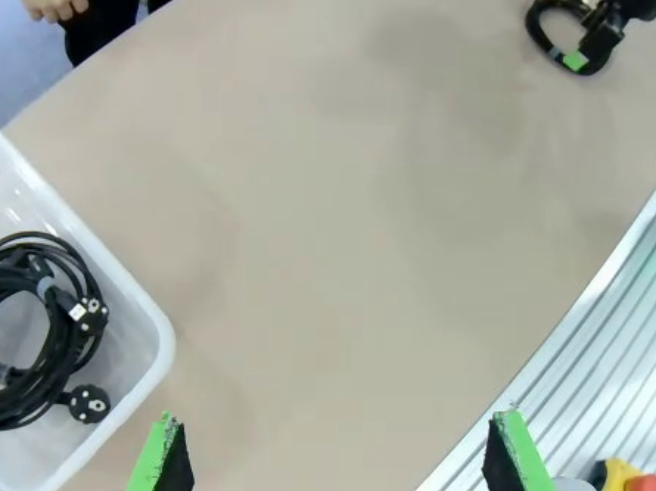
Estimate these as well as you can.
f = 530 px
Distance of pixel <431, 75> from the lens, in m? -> 0.624 m
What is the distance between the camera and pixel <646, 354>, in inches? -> 28.5 in
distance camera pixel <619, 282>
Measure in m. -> 0.752 m
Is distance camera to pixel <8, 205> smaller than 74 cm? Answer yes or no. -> yes
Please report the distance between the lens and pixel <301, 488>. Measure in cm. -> 47.5 cm
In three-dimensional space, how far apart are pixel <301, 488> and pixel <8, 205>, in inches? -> 16.7 in
